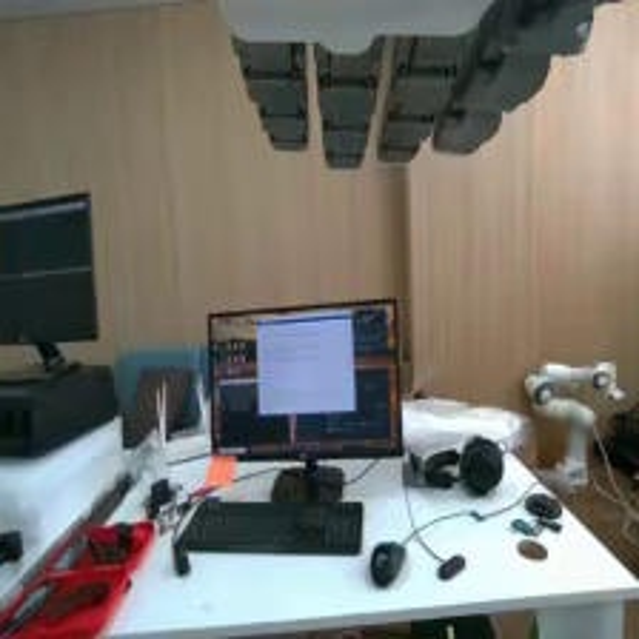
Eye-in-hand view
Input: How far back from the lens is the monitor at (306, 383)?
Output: 109cm
